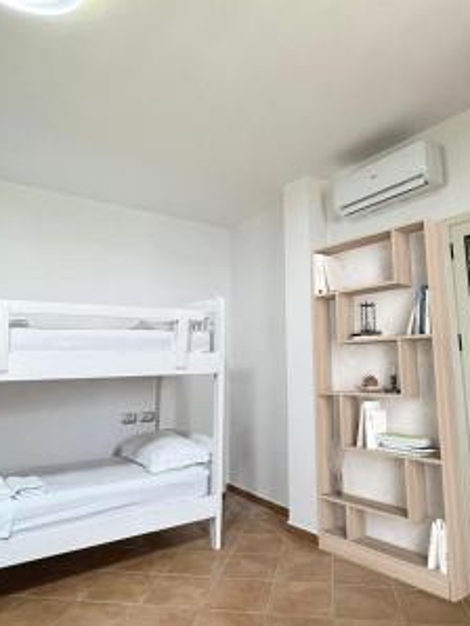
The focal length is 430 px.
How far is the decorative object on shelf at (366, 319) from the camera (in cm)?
282.2
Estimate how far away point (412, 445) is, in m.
2.377
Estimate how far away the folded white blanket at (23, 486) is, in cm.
229.1
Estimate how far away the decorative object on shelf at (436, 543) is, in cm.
222.5
